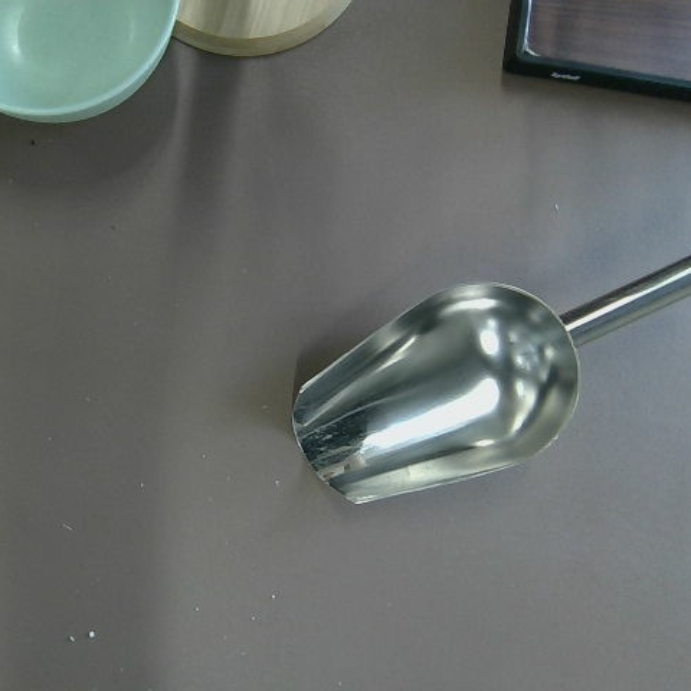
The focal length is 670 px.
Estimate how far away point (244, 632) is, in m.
0.37
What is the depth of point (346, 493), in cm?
36.0
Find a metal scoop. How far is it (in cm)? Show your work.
Location: (442, 392)
Edges: (485, 283), (533, 452)
Size in the image = sqrt((533 - 485)**2 + (452 - 283)**2) = 176 px
True size ~ 9.0 cm
Depth = focal length * true size / size in the image = 670 * 9.0 / 176 = 34.3 cm
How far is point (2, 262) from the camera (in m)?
0.37
